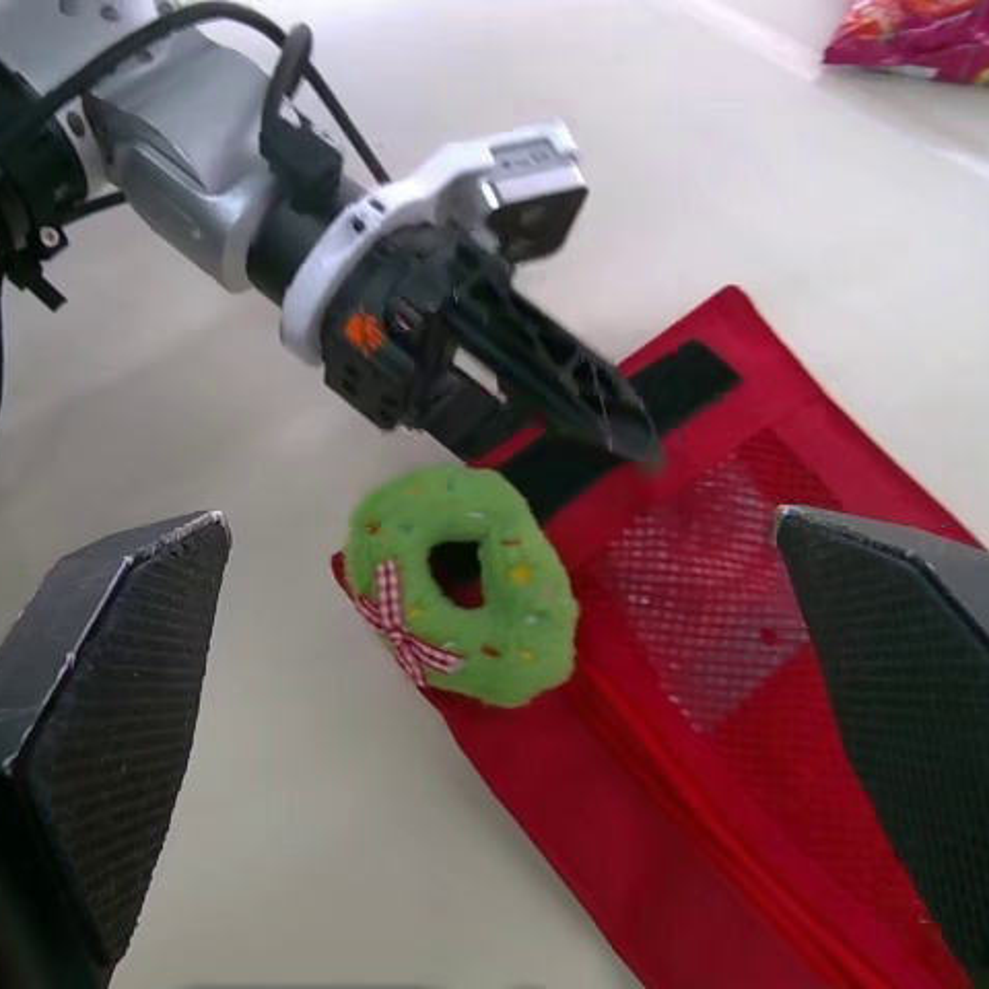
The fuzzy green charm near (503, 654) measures 2.3 inches across.
